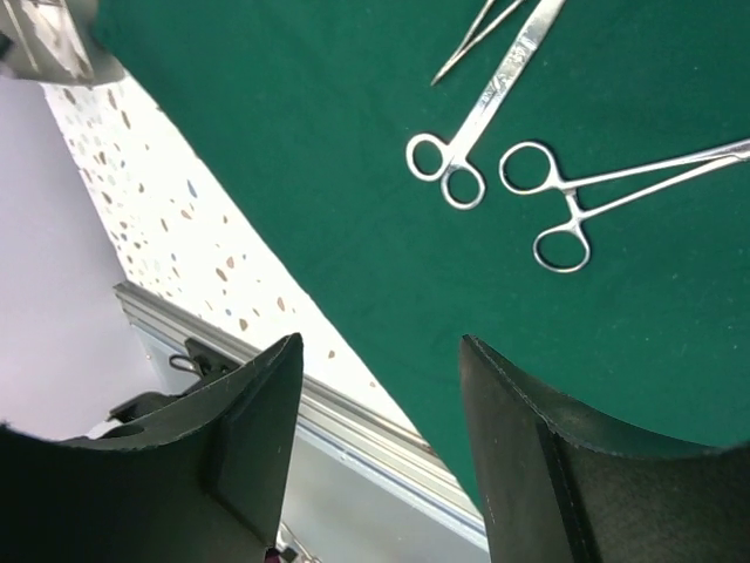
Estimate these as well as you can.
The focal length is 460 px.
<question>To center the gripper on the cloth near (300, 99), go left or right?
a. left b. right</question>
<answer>a</answer>
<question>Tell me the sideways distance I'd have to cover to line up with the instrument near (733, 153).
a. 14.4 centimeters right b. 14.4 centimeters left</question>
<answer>a</answer>
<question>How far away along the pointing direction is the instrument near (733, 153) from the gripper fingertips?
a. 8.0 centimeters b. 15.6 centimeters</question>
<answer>a</answer>
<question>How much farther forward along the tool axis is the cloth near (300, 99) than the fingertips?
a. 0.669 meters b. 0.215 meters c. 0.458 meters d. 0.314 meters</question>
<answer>b</answer>
